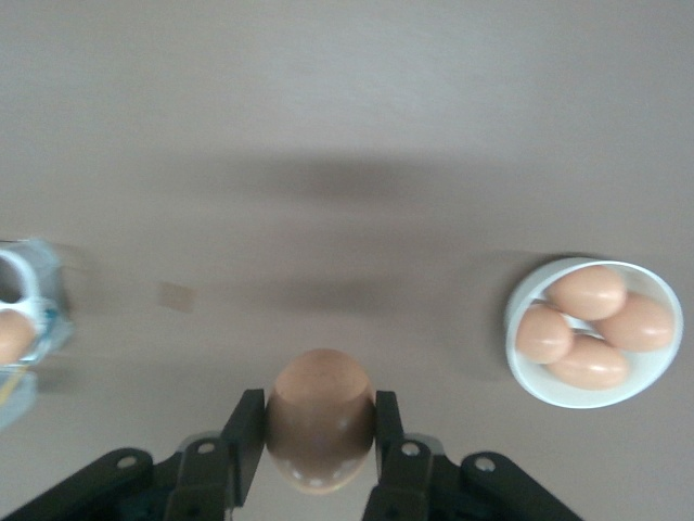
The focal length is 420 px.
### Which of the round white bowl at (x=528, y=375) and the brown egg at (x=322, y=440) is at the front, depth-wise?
the brown egg

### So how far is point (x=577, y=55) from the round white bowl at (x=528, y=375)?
231 mm

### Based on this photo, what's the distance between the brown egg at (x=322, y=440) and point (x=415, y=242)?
215 mm

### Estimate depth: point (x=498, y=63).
289 mm

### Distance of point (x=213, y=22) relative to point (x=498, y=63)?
199 mm

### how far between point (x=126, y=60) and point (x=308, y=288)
214 mm

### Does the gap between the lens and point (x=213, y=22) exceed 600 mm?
no

